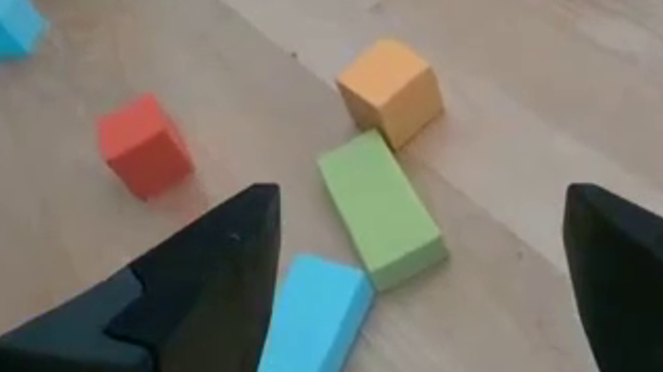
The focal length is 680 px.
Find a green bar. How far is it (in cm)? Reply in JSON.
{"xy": [383, 208], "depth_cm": 25.2}
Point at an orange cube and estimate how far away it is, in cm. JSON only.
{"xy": [393, 90], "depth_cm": 27.2}
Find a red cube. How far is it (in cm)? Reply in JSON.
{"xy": [142, 144], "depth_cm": 29.4}
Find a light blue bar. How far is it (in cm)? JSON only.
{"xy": [310, 343], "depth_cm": 22.4}
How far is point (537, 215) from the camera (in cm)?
24.8
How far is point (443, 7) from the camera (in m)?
0.342
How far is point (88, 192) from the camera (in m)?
0.327
